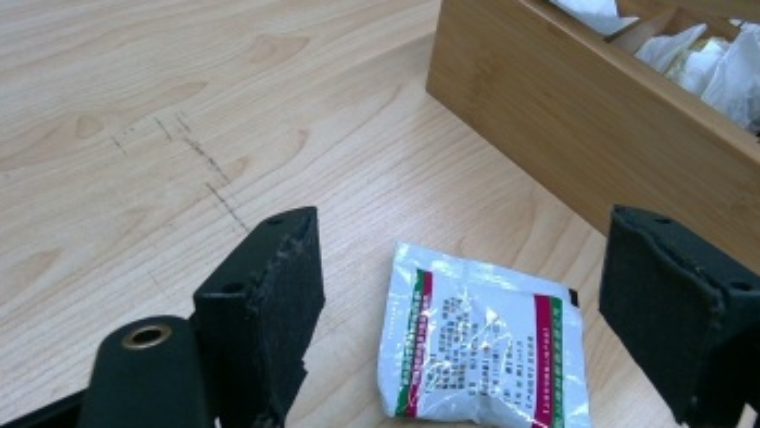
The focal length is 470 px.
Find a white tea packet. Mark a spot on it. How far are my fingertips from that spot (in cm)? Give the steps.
Where the fingertips would meet: at (452, 231), depth ~ 10.8 cm
White tea packet: at (480, 357), depth ~ 17.4 cm
Forward = object depth - fingertip depth = 17.4 - 10.8 = 6.6 cm
Right of the fingertips ~ 1.3 cm
Down from the fingertips ~ 4.3 cm
Straight-line distance = sqrt(forward**2 + right**2 + down**2) = sqrt(6.6**2 + 1.3**2 + 4.3**2) = 8.0 cm
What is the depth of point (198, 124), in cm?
22.7
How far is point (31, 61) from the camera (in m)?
0.23
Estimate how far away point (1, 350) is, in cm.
16.0
